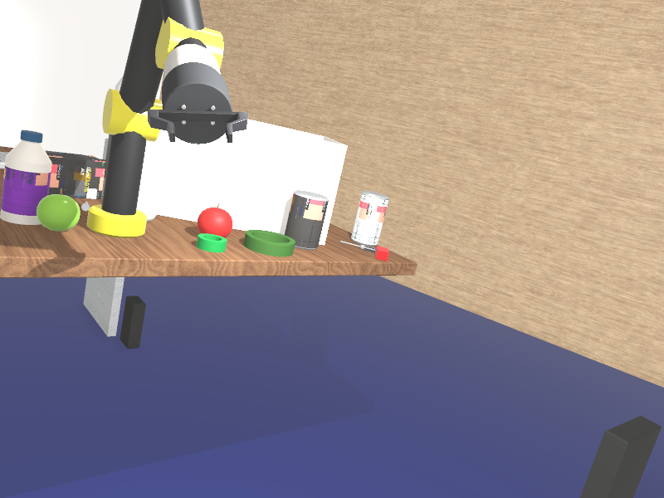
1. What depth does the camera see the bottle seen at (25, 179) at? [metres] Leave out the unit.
0.842
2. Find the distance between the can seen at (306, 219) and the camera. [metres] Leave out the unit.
1.101
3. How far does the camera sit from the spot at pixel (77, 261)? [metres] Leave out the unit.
0.770
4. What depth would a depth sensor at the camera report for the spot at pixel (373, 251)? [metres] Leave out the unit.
1.239
